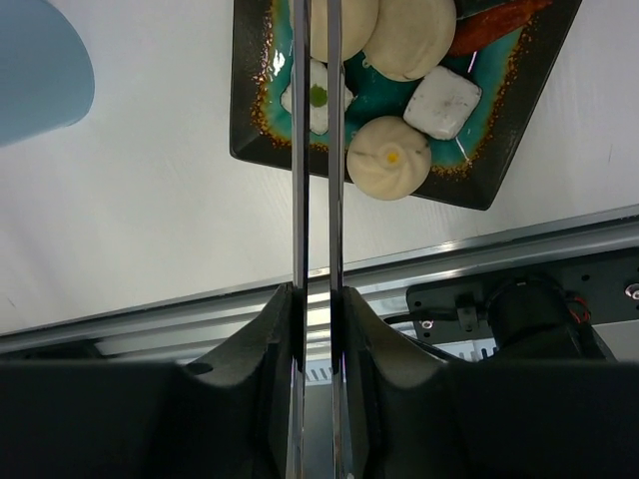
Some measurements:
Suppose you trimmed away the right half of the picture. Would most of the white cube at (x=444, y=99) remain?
no
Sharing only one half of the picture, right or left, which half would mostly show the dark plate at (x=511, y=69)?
right
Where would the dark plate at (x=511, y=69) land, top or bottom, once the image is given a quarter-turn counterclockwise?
top
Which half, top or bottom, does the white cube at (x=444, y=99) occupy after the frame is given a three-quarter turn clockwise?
top
